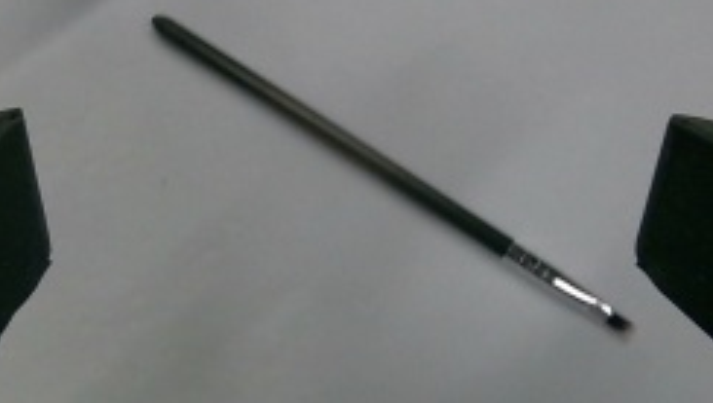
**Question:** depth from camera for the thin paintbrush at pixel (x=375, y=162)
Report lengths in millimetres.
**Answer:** I'd estimate 172 mm.

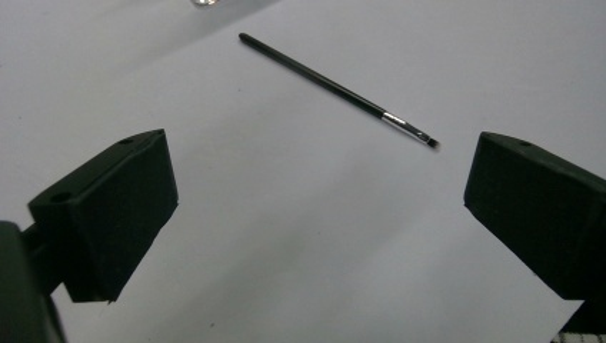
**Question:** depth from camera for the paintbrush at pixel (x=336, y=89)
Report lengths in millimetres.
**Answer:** I'd estimate 197 mm.

